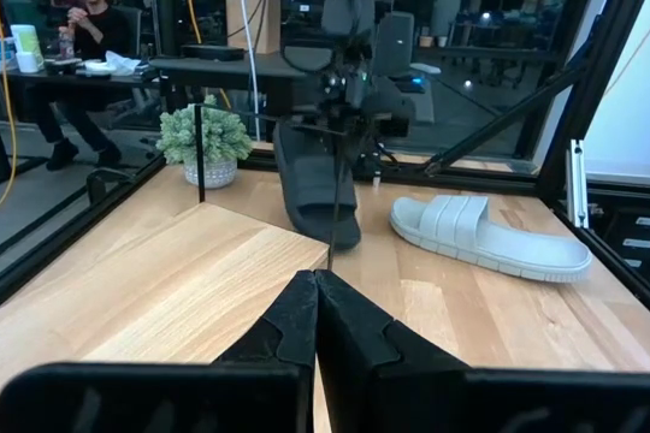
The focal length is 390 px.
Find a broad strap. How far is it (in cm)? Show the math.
Location: (453, 214)
Edge pixels: (424, 211), (476, 223)
Size in the image = √((476 - 424)² + (223 - 211)²) = 53 px
Real size ≈ 6.8 cm
Depth = focal length · real size / size in the image = 390 · 6.8 / 53 = 50.0 cm
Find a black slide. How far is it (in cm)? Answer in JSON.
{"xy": [303, 155], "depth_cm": 54.9}
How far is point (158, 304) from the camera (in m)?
0.36
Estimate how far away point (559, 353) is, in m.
0.38
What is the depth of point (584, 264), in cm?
45.8
